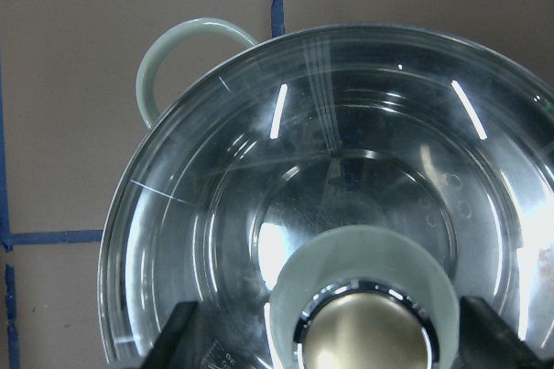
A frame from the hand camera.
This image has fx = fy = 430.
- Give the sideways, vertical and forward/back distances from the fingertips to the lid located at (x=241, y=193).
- Left: 1.8 inches, then up: 0.9 inches, then forward: 4.2 inches.
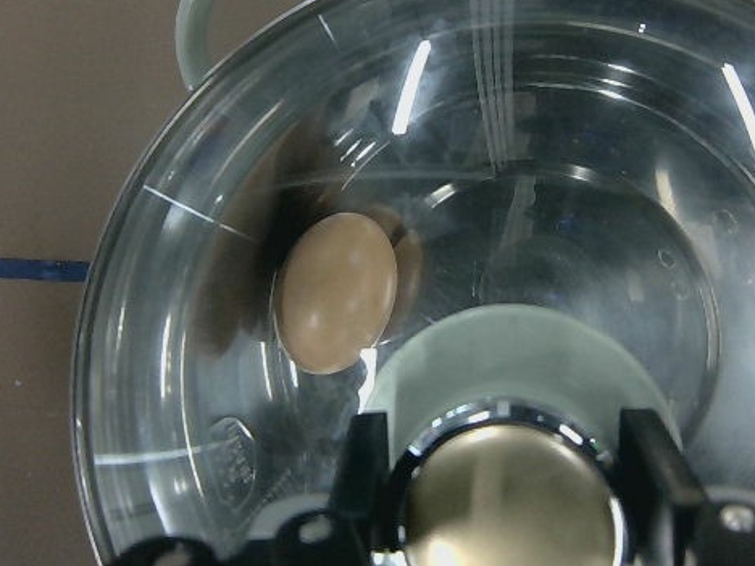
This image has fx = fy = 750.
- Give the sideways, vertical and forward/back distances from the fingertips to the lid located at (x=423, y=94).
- Left: 0.8 inches, then up: 3.0 inches, then forward: 3.5 inches.
